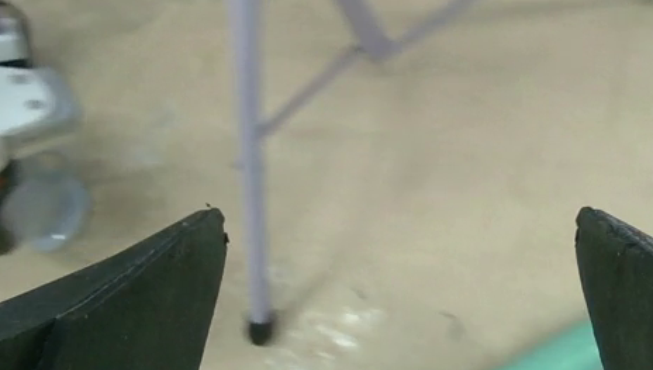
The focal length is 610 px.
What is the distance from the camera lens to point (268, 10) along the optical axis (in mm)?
528

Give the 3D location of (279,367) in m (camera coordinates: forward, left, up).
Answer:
(0.446, 0.031, -0.128)

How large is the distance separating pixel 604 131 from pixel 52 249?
44.3 cm

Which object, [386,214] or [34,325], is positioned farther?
[386,214]

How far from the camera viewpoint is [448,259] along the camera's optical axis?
16.73 inches

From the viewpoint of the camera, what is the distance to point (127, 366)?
10.4 cm

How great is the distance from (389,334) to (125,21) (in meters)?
0.37

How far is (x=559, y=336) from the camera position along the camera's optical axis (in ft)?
1.20

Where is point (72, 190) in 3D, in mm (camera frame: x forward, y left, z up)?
(524, 203, -4)

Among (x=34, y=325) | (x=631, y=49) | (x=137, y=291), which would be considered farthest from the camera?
(x=631, y=49)

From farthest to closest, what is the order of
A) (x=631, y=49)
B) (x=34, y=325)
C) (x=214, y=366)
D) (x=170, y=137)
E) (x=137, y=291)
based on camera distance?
(x=170, y=137) > (x=214, y=366) > (x=631, y=49) > (x=137, y=291) > (x=34, y=325)

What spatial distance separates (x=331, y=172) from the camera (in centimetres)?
47.1

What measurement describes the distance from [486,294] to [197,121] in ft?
0.89

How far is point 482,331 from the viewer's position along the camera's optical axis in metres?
0.41

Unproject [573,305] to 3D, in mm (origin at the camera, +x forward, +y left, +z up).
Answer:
(390, -163, -80)

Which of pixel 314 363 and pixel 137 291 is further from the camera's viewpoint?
pixel 314 363

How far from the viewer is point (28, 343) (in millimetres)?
79

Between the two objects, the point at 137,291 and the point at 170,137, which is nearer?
the point at 137,291

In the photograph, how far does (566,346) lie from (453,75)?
213 mm

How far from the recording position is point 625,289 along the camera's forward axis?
0.11 meters

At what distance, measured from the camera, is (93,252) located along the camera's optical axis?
1.706 feet

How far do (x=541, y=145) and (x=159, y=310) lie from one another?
14.24 inches

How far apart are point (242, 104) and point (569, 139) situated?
236 millimetres
